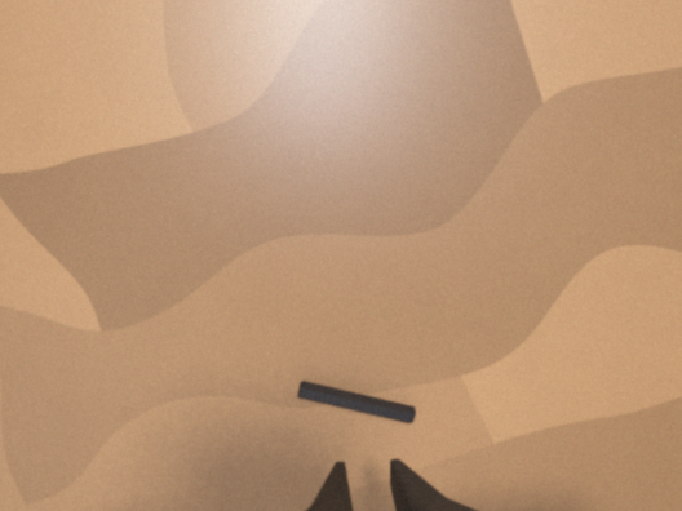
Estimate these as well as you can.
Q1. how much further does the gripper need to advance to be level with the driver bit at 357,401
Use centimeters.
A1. 3.2 cm

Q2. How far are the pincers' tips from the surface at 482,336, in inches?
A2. 2.3 in

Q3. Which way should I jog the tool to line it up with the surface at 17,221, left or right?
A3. Left

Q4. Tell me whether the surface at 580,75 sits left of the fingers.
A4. No

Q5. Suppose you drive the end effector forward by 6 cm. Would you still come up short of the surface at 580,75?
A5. No

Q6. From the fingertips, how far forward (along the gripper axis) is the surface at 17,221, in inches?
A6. 1.4 in

